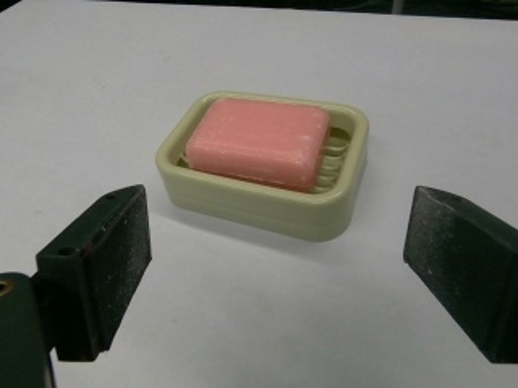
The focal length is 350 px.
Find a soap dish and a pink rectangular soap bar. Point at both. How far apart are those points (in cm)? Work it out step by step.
Soap dish: pixel (309, 215), depth ≈ 18.8 cm
Pink rectangular soap bar: pixel (258, 139), depth ≈ 19.8 cm
Offset across the image ≈ 5.0 cm
Depth offset = 19.8 − 18.8 = 1.0 cm
Total distance = √(offset across the image² + depth offset²) = √(5.0² + 1.0²) = 5.1 cm
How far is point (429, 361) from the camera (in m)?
0.15
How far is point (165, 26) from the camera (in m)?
0.42
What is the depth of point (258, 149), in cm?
19.4
